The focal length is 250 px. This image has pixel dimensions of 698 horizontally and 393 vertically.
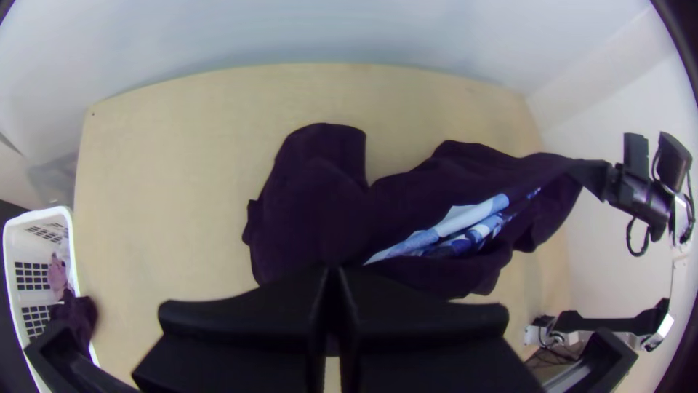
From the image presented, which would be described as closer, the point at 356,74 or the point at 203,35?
the point at 203,35

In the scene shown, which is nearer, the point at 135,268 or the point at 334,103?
the point at 135,268

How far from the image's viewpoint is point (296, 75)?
425 mm

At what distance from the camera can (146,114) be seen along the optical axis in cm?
35.4

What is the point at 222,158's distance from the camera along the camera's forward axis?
36.6cm

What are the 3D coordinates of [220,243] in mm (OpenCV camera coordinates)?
(-162, 61, 338)

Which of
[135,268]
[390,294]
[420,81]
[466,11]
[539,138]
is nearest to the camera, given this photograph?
[390,294]

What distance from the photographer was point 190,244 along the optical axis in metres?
0.328

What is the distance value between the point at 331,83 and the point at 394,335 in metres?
0.465

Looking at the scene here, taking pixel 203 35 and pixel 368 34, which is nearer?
pixel 203 35

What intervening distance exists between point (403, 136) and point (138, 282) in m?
0.521

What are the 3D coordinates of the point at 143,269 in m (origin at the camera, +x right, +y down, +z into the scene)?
(-0.295, 0.107, 0.302)

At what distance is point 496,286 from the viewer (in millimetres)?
404

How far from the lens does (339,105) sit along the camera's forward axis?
425 millimetres

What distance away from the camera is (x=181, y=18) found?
0.847ft

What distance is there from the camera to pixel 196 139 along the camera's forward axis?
36.4 centimetres

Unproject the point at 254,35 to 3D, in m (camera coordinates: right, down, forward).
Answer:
(-0.133, -0.286, 0.348)

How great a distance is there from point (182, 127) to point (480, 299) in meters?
0.622

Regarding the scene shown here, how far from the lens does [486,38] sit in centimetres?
40.7

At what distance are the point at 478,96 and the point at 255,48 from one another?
52.6 centimetres

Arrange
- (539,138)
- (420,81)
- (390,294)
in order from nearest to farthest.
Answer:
(390,294) < (420,81) < (539,138)

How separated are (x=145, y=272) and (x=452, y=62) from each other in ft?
2.543

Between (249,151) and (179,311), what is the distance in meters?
0.366
